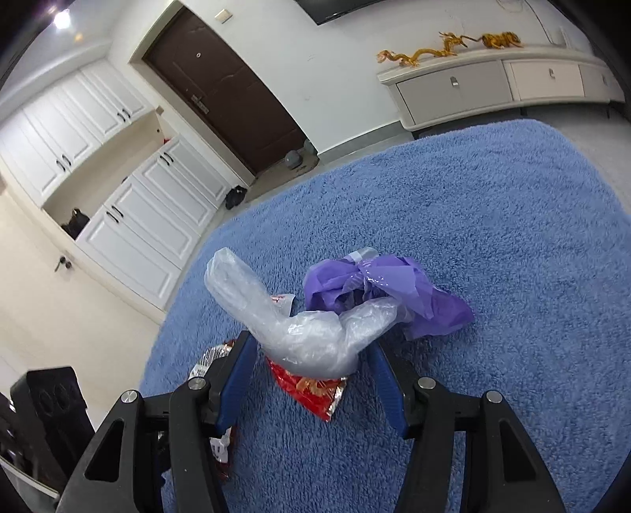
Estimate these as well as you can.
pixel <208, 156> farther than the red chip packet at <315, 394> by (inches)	71.8
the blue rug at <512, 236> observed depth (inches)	4.4
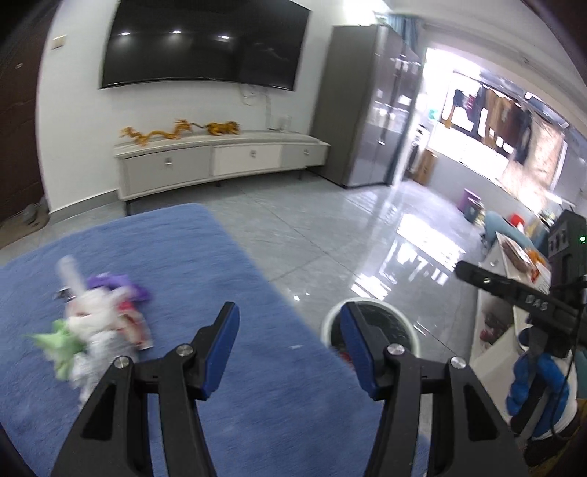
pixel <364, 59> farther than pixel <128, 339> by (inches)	48.1
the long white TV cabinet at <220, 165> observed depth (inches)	55.2
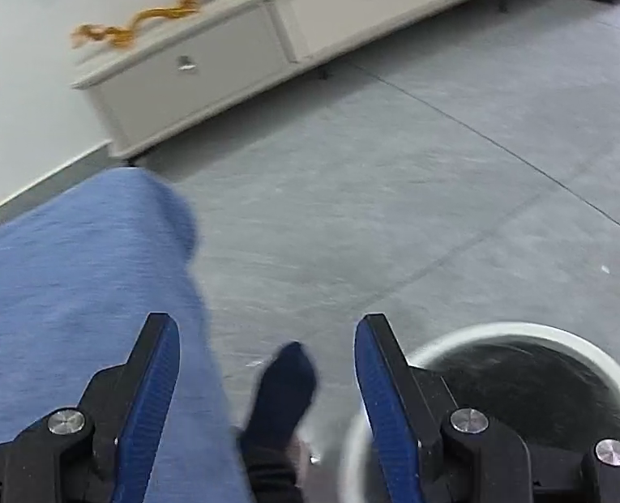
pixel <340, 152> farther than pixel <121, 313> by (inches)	37.2
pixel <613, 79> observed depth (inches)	45.6
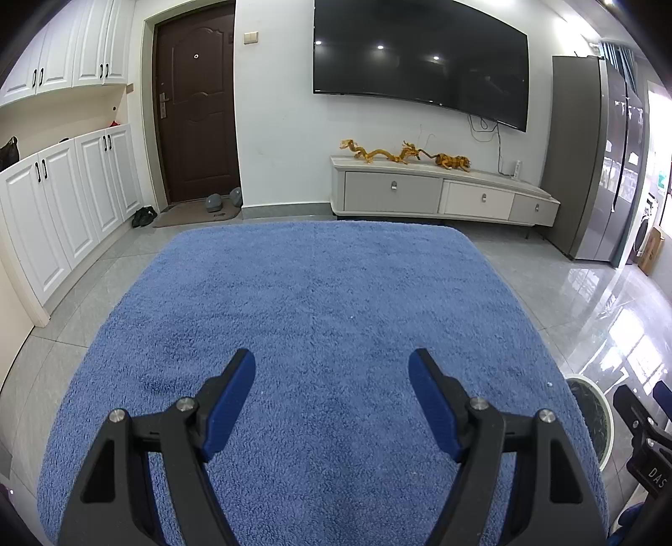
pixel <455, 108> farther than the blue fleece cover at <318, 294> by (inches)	35.8
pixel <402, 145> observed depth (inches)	56.1
